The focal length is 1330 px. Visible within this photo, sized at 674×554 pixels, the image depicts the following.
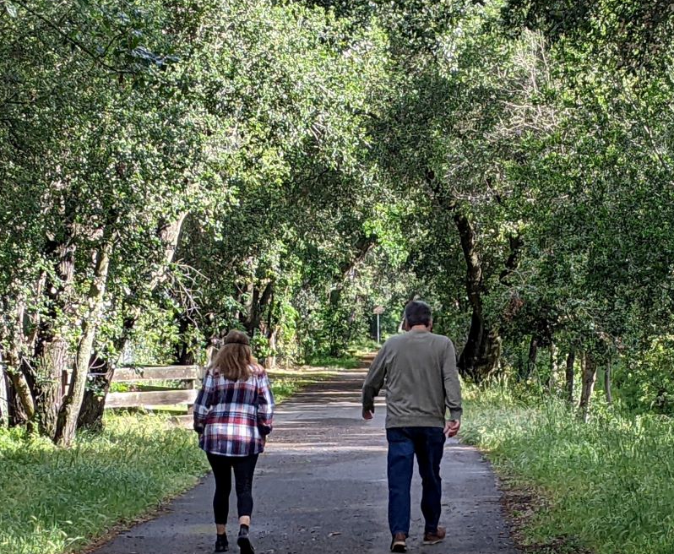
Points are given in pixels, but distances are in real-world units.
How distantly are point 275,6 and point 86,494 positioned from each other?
25.5 ft

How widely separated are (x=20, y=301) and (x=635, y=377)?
10.7 m

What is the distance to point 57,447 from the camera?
55.8 ft

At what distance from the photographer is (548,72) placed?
70.7 ft

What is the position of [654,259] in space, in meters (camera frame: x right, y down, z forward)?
(3.84, -0.21, 16.12)

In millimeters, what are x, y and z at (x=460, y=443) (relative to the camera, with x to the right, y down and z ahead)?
(1849, 2494, 19747)

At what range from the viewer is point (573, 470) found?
13.1 m

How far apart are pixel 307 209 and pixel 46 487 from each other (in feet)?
53.2

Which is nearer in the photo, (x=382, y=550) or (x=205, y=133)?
(x=382, y=550)

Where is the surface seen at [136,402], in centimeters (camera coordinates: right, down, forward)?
(-392, 245, 2588)

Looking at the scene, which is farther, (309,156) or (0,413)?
(309,156)

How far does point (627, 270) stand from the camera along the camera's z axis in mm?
16442

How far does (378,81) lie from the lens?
88.2 feet

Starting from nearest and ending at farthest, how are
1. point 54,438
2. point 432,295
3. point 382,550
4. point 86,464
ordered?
point 382,550 < point 86,464 < point 54,438 < point 432,295

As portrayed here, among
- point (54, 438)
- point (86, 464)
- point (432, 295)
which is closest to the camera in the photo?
point (86, 464)

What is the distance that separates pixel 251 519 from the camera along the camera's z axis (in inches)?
450

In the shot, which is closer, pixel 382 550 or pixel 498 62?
pixel 382 550

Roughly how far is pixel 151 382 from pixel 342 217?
7.20m

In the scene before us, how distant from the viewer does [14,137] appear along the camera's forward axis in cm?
1235

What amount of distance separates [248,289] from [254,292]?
341 cm

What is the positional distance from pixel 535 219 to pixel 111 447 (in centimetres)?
666

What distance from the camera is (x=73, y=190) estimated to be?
1365 cm

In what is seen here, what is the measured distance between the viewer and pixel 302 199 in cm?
2761
